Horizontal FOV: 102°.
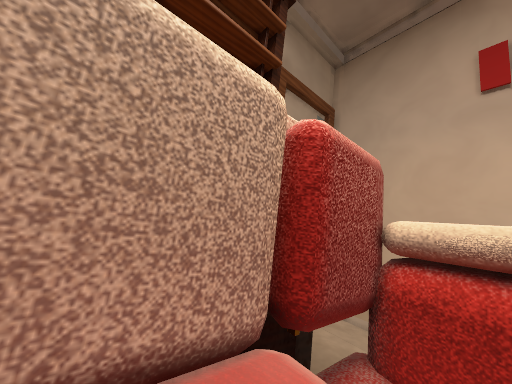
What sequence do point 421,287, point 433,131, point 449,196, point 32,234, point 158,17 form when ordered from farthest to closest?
1. point 433,131
2. point 449,196
3. point 421,287
4. point 158,17
5. point 32,234

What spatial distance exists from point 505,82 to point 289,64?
1.701 m

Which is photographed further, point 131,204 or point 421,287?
point 421,287

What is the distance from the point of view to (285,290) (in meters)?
0.527

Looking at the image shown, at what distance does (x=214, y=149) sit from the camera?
1.137 ft

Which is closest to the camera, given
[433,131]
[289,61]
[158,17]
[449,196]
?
[158,17]

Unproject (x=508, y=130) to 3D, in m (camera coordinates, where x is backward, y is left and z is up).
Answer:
(-1.483, -1.796, 0.437)

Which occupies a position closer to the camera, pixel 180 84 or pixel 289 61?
pixel 180 84

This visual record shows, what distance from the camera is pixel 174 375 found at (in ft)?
1.026

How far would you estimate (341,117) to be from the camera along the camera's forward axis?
256.3 centimetres

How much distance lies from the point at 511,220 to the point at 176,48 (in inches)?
85.11

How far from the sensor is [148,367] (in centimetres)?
27.6

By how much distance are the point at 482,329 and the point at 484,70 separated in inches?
82.21

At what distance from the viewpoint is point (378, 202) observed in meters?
0.762

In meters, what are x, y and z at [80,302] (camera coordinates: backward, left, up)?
(-0.231, 0.195, -0.123)

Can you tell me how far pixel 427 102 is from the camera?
1.897 metres

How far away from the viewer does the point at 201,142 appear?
13.09 inches

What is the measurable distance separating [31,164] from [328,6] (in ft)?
9.639

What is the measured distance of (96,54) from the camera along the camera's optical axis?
25.2 cm

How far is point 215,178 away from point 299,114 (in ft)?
7.062

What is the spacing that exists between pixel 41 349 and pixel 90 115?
0.252m

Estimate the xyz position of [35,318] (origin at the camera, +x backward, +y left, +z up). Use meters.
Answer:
(-0.209, 0.221, -0.127)

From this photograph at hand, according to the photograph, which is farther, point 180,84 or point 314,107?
point 314,107
